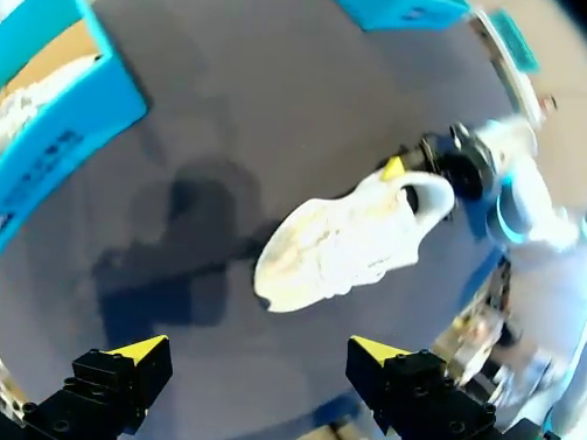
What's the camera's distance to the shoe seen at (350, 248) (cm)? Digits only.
25.6
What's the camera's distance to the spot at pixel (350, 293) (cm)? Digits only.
36.8
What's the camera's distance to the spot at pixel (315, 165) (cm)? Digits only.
33.8
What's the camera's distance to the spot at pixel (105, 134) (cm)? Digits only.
22.8
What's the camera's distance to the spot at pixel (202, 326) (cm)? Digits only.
30.0
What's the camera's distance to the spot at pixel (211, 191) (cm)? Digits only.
29.6
